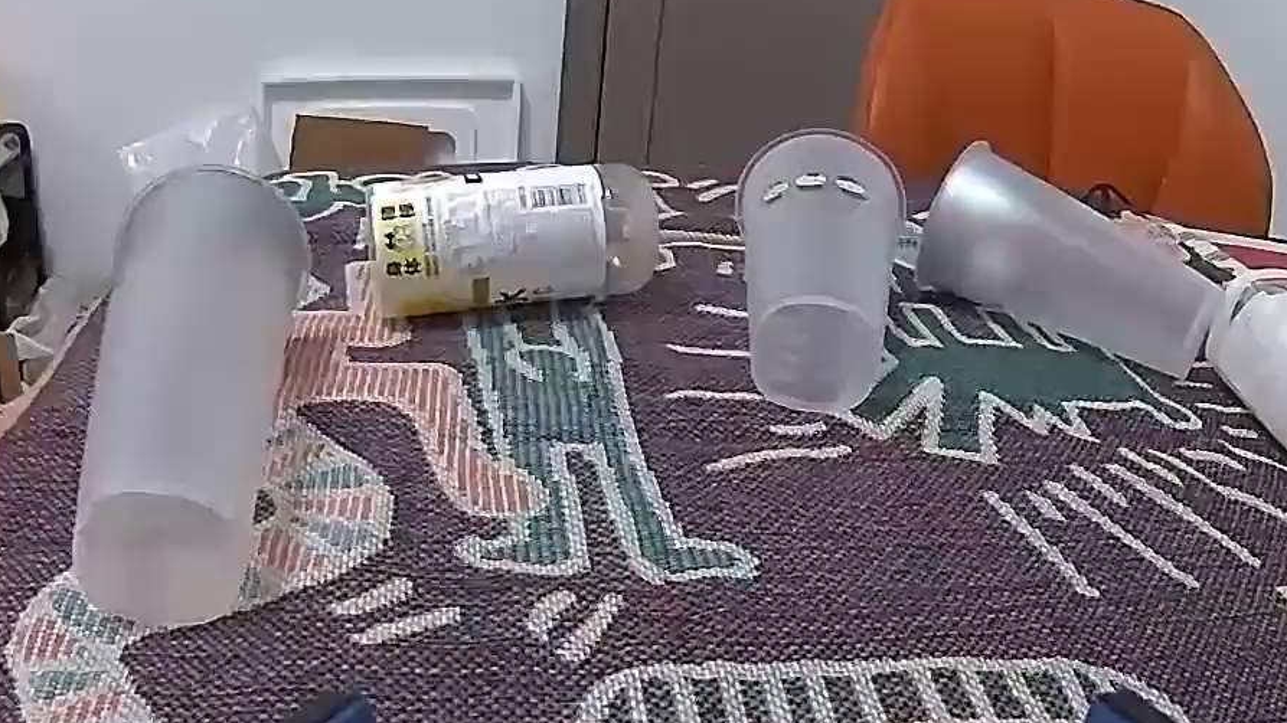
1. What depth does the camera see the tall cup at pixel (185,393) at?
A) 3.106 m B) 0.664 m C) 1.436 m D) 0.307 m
D
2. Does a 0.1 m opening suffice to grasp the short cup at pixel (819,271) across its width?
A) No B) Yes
B
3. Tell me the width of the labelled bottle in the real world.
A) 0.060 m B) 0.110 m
A
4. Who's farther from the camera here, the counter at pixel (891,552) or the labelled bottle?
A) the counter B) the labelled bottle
B
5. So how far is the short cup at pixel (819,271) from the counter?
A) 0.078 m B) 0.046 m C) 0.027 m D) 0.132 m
D
